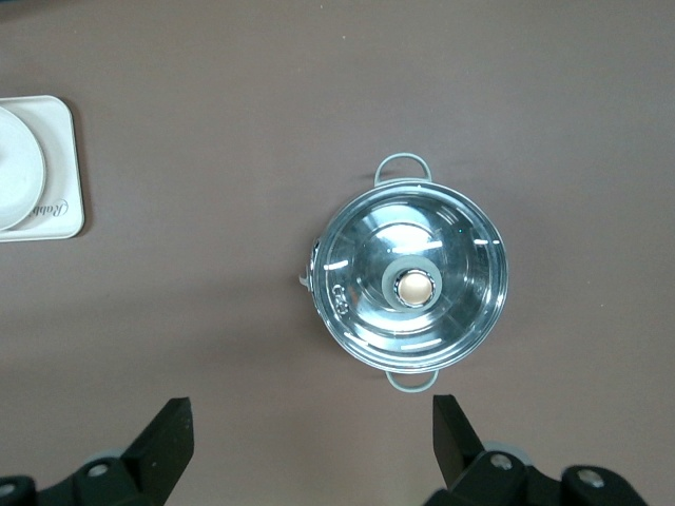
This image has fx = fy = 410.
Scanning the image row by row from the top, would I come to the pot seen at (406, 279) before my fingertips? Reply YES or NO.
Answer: YES.
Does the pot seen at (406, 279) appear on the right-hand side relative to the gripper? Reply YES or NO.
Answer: YES.
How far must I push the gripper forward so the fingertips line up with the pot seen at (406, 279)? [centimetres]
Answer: ~29.2 cm.
